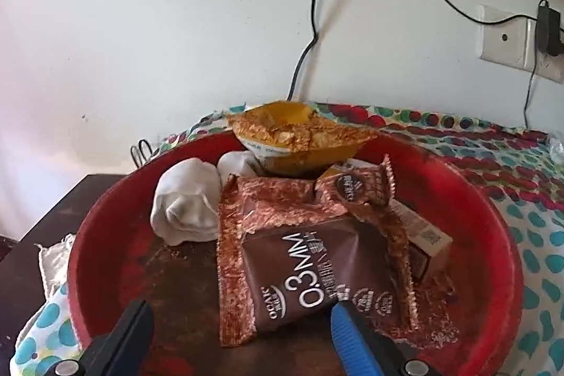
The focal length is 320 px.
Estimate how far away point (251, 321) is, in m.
0.176
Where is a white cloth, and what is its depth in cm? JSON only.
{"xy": [184, 212], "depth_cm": 23.8}
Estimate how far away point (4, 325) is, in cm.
36.4
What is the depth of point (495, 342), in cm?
11.8
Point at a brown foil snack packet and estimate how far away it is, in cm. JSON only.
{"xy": [297, 250], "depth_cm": 17.5}
